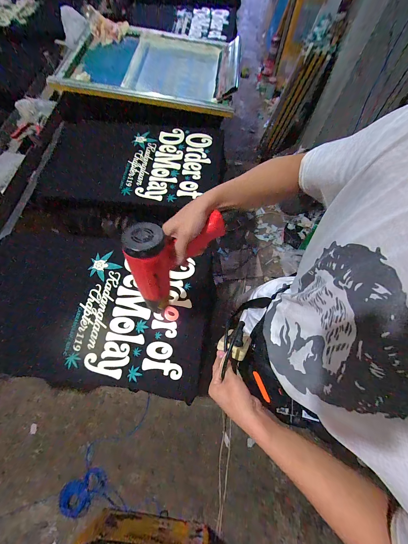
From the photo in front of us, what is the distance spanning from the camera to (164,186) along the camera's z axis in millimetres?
719

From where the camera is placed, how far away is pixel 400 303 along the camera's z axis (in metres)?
0.19

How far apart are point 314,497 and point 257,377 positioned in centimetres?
18.0

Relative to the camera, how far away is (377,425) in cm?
19.5

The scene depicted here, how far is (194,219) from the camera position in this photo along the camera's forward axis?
36.1cm

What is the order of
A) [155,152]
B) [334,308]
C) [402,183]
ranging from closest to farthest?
[402,183], [334,308], [155,152]

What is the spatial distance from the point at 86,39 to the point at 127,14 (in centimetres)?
49.7

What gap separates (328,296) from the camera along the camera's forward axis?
0.29 meters

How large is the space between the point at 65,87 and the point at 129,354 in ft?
3.38

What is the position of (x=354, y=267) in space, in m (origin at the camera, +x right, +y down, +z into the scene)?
(0.180, -0.005, 0.246)

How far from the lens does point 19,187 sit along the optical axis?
728mm

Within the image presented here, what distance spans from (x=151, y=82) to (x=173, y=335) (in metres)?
0.93

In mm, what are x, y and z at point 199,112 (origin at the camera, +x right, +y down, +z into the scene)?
(-18, -637, 822)

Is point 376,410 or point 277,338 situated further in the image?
point 277,338

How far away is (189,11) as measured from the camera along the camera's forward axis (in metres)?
1.00

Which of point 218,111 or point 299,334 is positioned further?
point 218,111

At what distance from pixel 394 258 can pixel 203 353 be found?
446mm

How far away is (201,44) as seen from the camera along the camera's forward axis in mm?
932

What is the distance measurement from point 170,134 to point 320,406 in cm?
93.7

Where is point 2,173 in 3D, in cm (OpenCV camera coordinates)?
(-70.0, -34.0, 71.2)

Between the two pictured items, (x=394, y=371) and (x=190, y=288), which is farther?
(x=190, y=288)

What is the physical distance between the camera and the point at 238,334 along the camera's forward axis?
422 millimetres

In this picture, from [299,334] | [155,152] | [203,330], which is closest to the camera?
[299,334]
